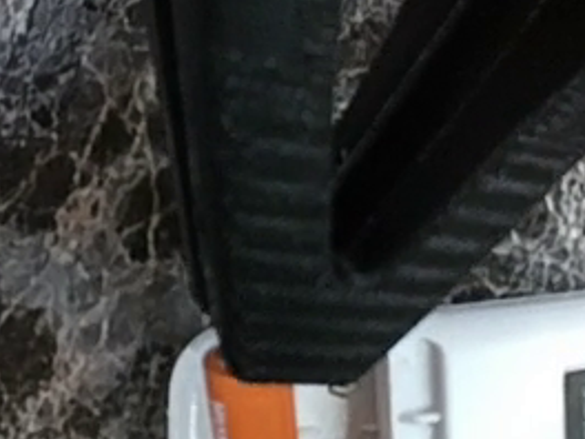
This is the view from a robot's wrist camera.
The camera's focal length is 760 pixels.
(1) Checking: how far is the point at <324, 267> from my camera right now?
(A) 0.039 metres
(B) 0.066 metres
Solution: B
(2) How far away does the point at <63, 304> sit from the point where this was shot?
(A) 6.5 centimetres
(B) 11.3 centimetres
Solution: B
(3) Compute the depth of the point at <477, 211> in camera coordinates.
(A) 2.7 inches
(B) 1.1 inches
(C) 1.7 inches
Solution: A
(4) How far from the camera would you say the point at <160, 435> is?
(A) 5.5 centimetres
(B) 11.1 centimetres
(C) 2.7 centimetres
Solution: B
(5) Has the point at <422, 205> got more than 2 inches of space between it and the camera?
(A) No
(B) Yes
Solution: B
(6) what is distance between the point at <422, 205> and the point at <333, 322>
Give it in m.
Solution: 0.014 metres
